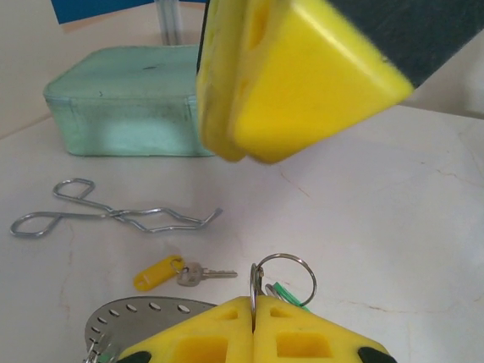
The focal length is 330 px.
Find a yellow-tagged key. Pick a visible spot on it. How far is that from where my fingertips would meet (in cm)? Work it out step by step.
Where the fingertips would meet: at (254, 314), depth ≈ 9.4 cm
Yellow-tagged key: at (162, 271), depth ≈ 30.6 cm
Forward = object depth - fingertip depth = 30.6 - 9.4 = 21.2 cm
Right of the fingertips ≈ -8.1 cm
Down from the fingertips ≈ 3.9 cm
Distance = √(forward² + right² + down²) = √(21.2² + (-8.1)² + 3.9²) = 23.0 cm
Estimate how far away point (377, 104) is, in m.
0.07
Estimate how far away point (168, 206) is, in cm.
38.5
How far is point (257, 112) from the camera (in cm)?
7.5
